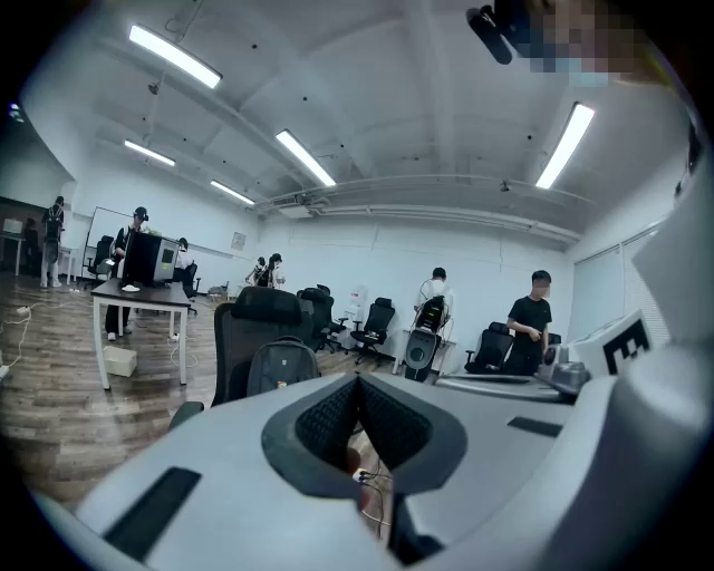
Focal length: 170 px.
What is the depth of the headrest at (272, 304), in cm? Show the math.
Physical size ≈ 35.0 cm
Opposite edges: (235, 301), (301, 308)
Size in pixels = sqrt((301 - 235)^2 + (308 - 301)^2) = 66 px
Depth = focal length * physical size / size in pixels = 170 * 35.0 / 66 = 90.2 cm
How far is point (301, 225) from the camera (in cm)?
496.8
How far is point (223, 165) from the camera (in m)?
3.203
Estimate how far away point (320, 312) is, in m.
2.336
